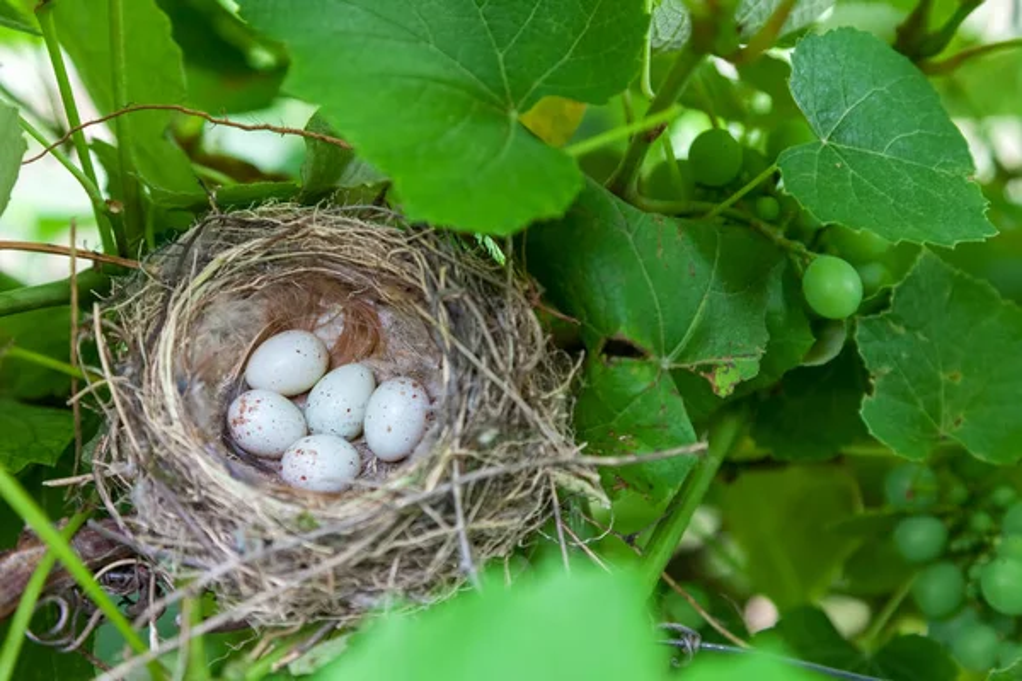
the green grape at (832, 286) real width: 14 millimetres
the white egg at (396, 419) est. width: 14 millimetres
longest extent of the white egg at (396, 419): 20 millimetres
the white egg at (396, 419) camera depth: 384 millimetres
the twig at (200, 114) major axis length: 66 millimetres
